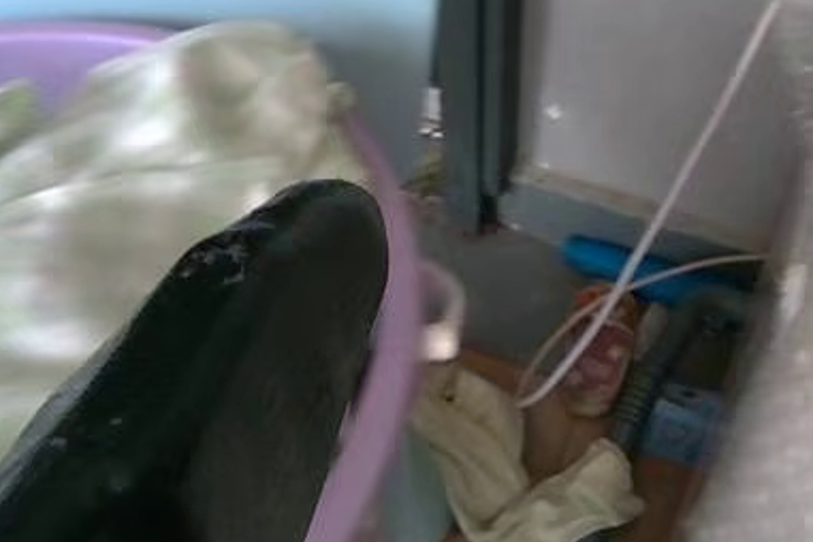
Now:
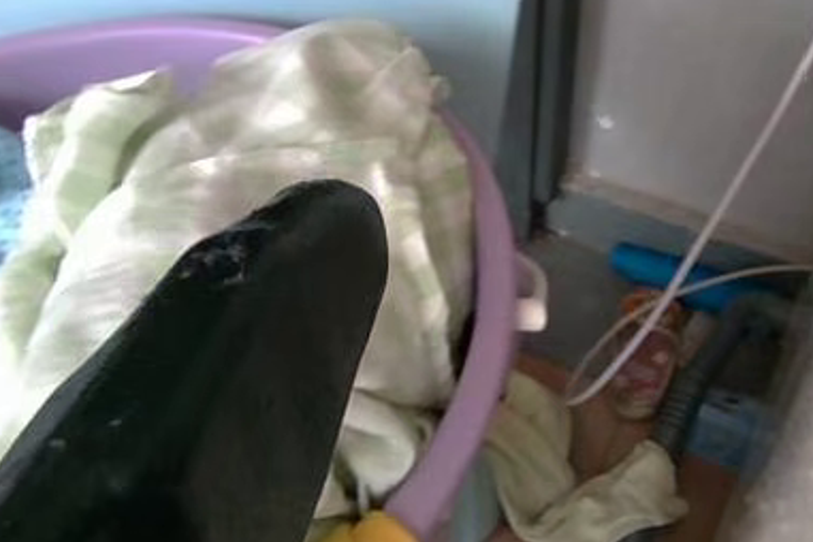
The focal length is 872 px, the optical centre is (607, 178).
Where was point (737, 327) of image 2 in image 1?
[692, 319]
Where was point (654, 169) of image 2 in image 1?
[604, 160]
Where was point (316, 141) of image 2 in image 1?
[188, 163]
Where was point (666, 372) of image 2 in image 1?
[621, 367]
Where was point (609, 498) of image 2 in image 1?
[563, 499]
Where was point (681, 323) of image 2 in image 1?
[636, 316]
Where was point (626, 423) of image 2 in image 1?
[580, 421]
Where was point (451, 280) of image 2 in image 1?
hidden
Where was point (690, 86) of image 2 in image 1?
[638, 75]
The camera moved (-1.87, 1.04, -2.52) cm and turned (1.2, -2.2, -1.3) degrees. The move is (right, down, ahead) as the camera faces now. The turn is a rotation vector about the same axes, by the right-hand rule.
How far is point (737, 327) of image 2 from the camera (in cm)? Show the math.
Same point in image 1: (692, 319)
Lens distortion: small
With the camera's turn undone = (692, 319) rotated by (-1.2, 2.2, 1.3) degrees = (723, 341)
Shift in x = 723 - 737 = -14 px
Pixels from centre = 723 - 607 = 116 px
Depth = (focal length * move right - pixels from centre * move ahead) / shift = (872 * (-1.87) - 116 * (-2.52)) / (-14) = (-1630.64 - (-292.32)) / (-14) = -1338.32 / (-14) = 95.6 cm
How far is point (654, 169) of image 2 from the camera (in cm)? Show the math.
Same point in image 1: (604, 160)
Lens distortion: small
With the camera's turn undone = (604, 160) rotated by (-1.2, 2.2, 1.3) degrees = (638, 179)
Shift in x = 638 - 654 = -16 px
Pixels from centre = 638 - 607 = 31 px
Depth = (focal length * move right - pixels from centre * move ahead) / shift = (872 * (-1.87) - 31 * (-2.52)) / (-16) = (-1630.64 - (-78.12)) / (-16) = -1552.52 / (-16) = 97.0 cm
